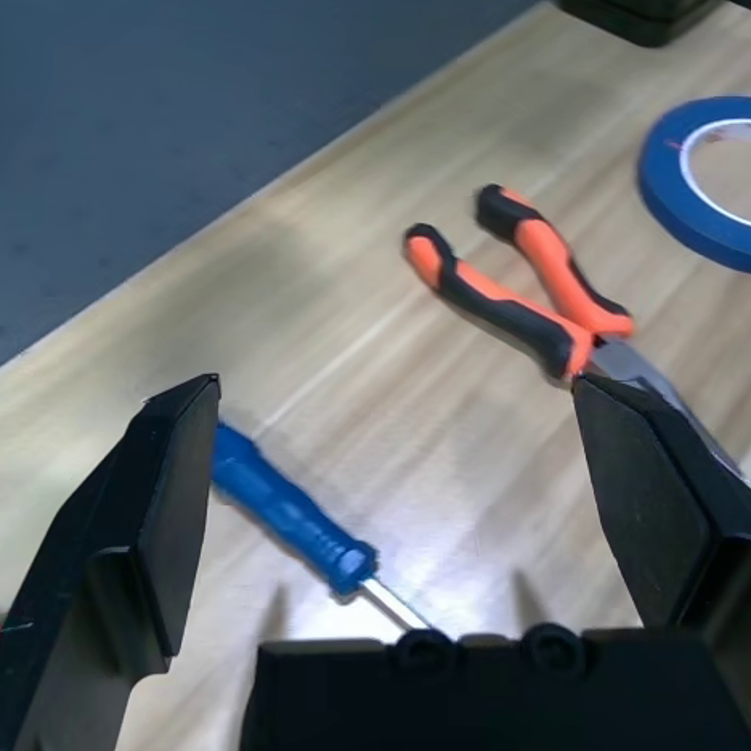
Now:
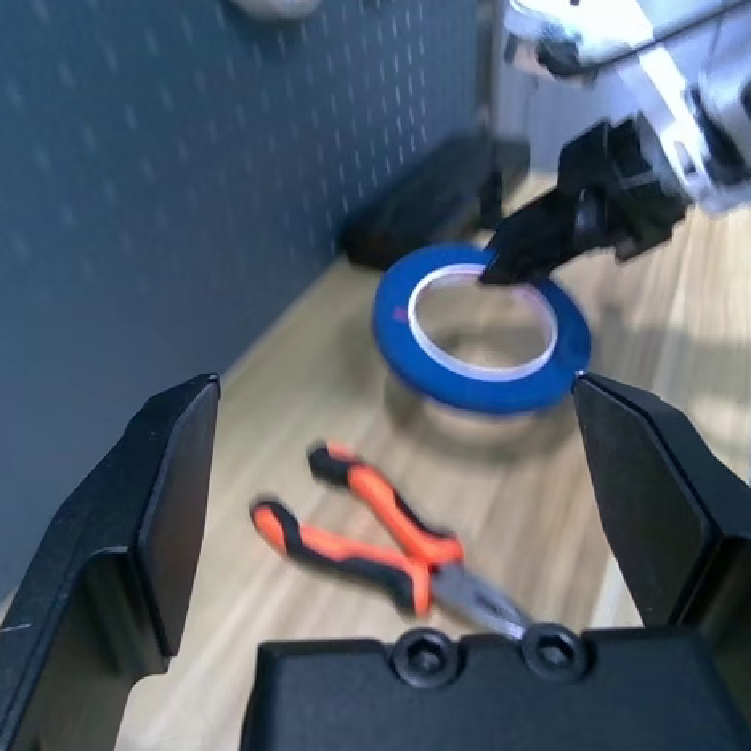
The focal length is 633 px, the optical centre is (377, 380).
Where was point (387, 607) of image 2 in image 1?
[534, 365]
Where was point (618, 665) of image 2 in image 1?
on the gripper
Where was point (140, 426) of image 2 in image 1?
on the gripper
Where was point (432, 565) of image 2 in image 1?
[595, 334]
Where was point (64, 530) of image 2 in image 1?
on the gripper
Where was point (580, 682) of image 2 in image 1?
on the gripper
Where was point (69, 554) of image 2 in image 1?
on the gripper
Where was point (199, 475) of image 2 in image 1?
on the gripper
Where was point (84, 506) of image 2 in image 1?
on the gripper
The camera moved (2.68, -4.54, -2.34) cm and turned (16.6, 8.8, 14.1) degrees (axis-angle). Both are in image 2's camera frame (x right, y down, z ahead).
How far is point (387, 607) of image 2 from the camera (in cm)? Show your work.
Match in image 1: (534, 365)
Lens distortion: small
Corrected for the turn = (534, 365) rotated by (-16.6, -8.8, -14.1) degrees = (451, 522)
Shift in y = 522 - 607 = -85 px
Pixels from centre = 522 - 380 = 142 px
Depth = (focal length × move down - pixels from centre × move ahead) / shift = (633 × (-4.54) - 142 × (-2.34)) / (-85) = (-2873.82 - (-332.28)) / (-85) = -2541.54 / (-85) = 29.9 cm
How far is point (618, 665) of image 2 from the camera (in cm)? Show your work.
Match in image 1: it moves with the camera, so can't triangulate
Depth by eye ≈ 5.9 cm
